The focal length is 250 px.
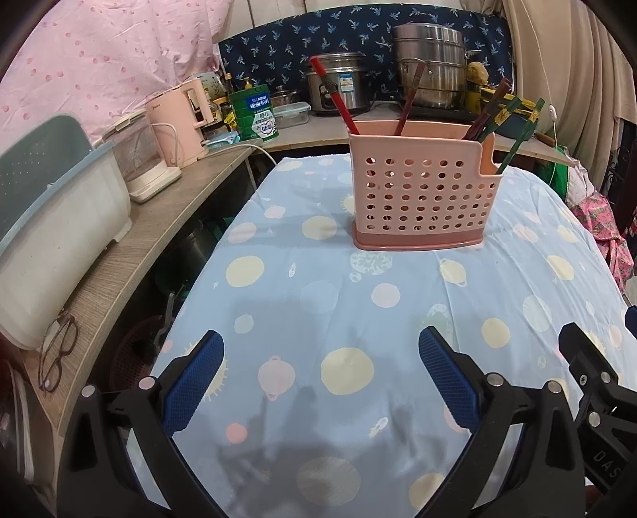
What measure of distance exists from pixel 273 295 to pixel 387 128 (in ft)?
0.753

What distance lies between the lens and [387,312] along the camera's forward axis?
233 millimetres

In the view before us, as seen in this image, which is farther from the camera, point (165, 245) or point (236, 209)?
point (236, 209)

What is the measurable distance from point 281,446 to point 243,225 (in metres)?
0.313

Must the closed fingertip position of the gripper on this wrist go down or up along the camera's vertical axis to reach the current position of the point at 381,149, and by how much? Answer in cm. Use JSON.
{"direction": "up", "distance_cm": 13.7}

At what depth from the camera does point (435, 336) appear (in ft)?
0.321

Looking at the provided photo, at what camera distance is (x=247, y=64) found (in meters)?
0.909

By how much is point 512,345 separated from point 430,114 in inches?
30.43

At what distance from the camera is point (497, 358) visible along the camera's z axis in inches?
6.79

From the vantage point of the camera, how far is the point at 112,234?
1.073 ft

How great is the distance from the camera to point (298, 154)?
65.0 cm

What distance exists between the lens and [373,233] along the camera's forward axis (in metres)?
0.287

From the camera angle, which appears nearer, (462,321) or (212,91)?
(462,321)

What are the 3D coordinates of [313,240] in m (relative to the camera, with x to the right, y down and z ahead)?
(-0.007, -0.024, 0.324)

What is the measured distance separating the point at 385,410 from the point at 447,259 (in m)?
0.190

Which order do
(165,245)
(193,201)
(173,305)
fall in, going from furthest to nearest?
(173,305)
(193,201)
(165,245)

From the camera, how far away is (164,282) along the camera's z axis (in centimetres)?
56.9

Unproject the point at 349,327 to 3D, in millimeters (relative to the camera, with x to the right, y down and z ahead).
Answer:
(29, 66, 228)

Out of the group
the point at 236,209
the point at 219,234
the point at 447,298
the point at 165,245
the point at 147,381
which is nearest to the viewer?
the point at 147,381

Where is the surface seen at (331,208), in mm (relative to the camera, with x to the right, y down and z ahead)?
(19, -77, 371)

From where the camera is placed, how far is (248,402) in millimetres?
184

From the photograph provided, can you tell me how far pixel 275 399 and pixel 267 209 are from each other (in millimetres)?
296

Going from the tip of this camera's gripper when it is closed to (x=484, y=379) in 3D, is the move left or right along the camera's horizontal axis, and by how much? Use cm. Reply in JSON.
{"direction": "right", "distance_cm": 5.8}

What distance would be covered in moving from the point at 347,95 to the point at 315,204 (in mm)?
633

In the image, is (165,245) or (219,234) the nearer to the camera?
(165,245)

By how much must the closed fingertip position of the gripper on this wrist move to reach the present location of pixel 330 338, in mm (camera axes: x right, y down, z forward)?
(11, 41, 92)

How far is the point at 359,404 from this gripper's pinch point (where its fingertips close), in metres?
0.101
